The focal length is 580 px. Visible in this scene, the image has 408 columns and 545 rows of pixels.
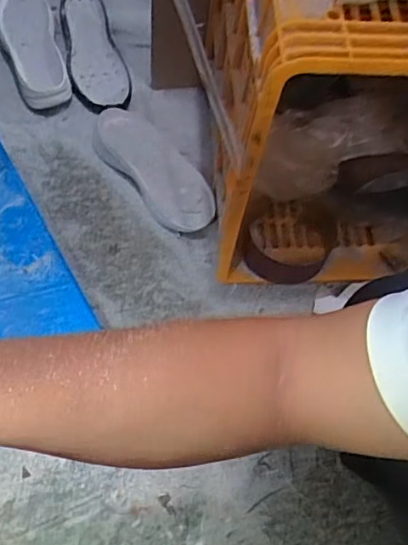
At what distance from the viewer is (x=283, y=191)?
0.874 meters

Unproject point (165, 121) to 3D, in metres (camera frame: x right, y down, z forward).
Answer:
(-0.072, -0.279, 1.084)

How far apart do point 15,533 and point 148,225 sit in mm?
509

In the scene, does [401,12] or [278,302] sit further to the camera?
[278,302]

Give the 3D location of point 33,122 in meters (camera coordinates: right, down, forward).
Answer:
(-0.313, -0.276, 1.069)

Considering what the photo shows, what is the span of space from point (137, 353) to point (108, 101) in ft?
2.723

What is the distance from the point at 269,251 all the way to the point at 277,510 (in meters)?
0.395

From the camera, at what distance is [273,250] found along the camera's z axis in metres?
0.955

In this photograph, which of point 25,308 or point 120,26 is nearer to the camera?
point 25,308

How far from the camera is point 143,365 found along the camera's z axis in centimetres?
33.1

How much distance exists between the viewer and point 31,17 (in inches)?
43.62

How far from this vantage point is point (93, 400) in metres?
0.312

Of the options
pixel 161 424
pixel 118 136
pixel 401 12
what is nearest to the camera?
pixel 161 424

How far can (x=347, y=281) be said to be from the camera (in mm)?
944

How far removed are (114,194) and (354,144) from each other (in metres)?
0.404

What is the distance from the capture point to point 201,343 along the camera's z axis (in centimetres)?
35.0

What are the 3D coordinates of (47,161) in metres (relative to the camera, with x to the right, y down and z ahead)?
(-0.280, -0.198, 1.035)

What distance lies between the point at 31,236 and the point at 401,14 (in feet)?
1.950

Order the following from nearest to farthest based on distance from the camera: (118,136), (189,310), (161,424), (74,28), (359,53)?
(161,424) < (359,53) < (189,310) < (118,136) < (74,28)

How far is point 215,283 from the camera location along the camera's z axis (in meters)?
0.951

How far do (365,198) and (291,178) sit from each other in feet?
0.511

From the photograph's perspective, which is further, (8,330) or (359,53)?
(8,330)

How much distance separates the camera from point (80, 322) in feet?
2.816
